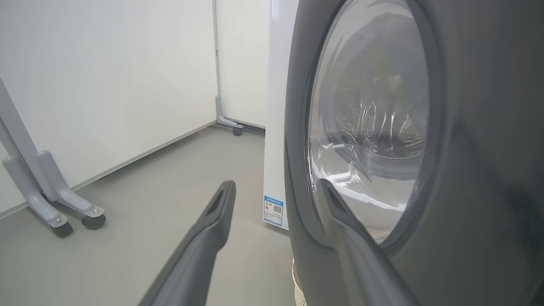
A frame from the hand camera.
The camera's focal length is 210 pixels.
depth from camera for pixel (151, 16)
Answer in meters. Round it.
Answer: 0.82 meters.
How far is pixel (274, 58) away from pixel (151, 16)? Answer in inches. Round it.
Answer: 29 inches.
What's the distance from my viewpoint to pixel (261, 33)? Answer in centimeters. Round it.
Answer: 103 centimeters.
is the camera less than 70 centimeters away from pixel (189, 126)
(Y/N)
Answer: N.
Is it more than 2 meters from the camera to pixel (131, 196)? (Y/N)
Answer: N.
